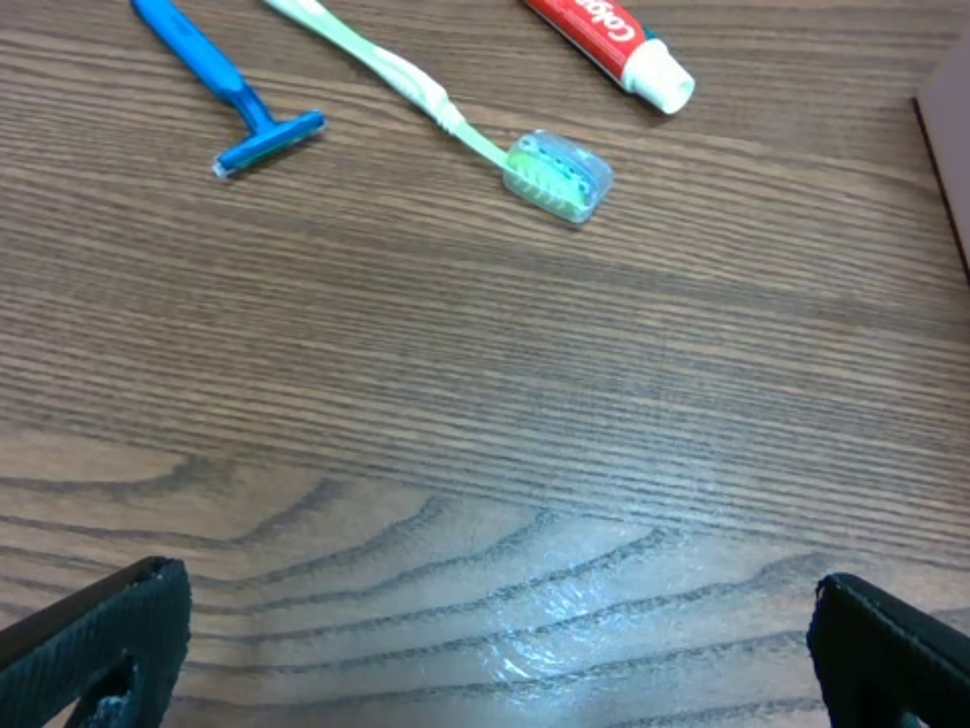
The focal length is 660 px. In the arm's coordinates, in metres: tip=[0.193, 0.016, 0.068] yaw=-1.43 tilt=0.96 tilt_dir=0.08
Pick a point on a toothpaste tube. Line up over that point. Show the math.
Toothpaste tube: at (653, 69)
Where the gripper would land: (461, 652)
Error right in the picture ≈ 0.067 m
Error up in the picture ≈ 0.209 m
Picture right, in the arm's axes = (cos(yaw), sin(yaw)) = (cos(-1.43), sin(-1.43)) = (0.140, -0.990)
Picture up, in the arm's axes = (-sin(yaw), cos(yaw)) = (0.990, 0.140)
Move = error right × picture right + error up × picture up = 0.067 × (0.140, -0.990) + 0.209 × (0.990, 0.140) = (0.216, -0.037) m
Target = tip + move = (0.193, 0.016) + (0.216, -0.037) = (0.409, -0.021) m
Distance to move = √(0.216² + (-0.037)²) = 0.219 m
Already lined up (within 0.02 m)? 0.219 ≥ 0.02, so no
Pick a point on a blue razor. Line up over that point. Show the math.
Blue razor: at (273, 134)
Where the gripper would land: (461, 652)
Error right in the picture ≈ -0.072 m
Error up in the picture ≈ 0.164 m
Picture right, in the arm's axes = (cos(yaw), sin(yaw)) = (cos(-1.43), sin(-1.43)) = (0.140, -0.990)
Picture up, in the arm's axes = (-sin(yaw), cos(yaw)) = (0.990, 0.140)
Move = error right × picture right + error up × picture up = -0.072 × (0.140, -0.990) + 0.164 × (0.990, 0.140) = (0.152, 0.094) m
Target = tip + move = (0.193, 0.016) + (0.152, 0.094) = (0.345, 0.110) m
Distance to move = √(0.152² + 0.094²) = 0.179 m
Already lined up (within 0.02 m)? 0.179 ≥ 0.02, so no
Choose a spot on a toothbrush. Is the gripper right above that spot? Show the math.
Toothbrush: at (556, 172)
Where the gripper would land: (461, 652)
Error right in the picture ≈ 0.028 m
Error up in the picture ≈ 0.153 m
Picture right, in the arm's axes = (cos(yaw), sin(yaw)) = (cos(-1.43), sin(-1.43)) = (0.140, -0.990)
Picture up, in the arm's axes = (-sin(yaw), cos(yaw)) = (0.990, 0.140)
Move = error right × picture right + error up × picture up = 0.028 × (0.140, -0.990) + 0.153 × (0.990, 0.140) = (0.155, -0.006) m
Target = tip + move = (0.193, 0.016) + (0.155, -0.006) = (0.348, 0.010) m
Distance to move = √(0.155² + (-0.006)²) = 0.155 m
Lined up (within 0.02 m)? 0.155 ≥ 0.02, so no
